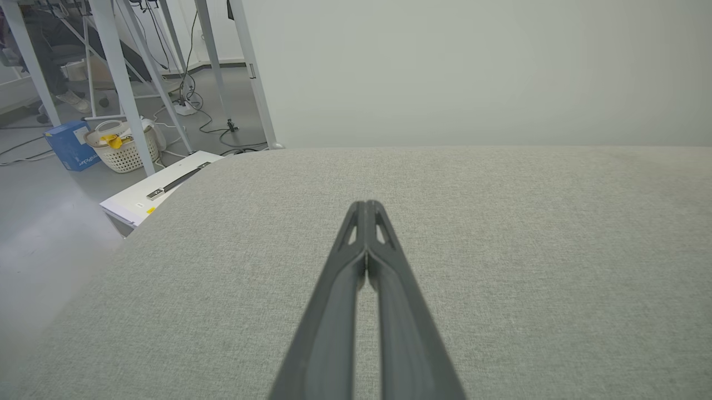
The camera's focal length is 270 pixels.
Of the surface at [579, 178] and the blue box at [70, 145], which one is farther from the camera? blue box at [70, 145]
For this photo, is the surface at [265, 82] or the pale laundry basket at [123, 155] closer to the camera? surface at [265, 82]
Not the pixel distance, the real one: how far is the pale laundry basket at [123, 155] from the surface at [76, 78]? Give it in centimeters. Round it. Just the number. 165
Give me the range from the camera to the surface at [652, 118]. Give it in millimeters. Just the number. 549
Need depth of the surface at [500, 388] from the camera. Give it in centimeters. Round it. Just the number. 17
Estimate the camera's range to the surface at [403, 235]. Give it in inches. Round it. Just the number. 11
